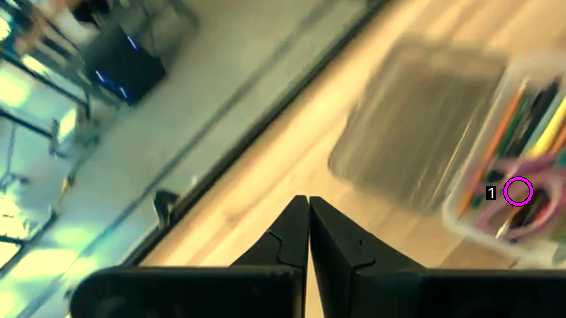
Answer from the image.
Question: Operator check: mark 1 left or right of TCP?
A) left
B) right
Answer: B

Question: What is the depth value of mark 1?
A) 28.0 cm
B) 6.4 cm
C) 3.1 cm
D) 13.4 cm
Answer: A

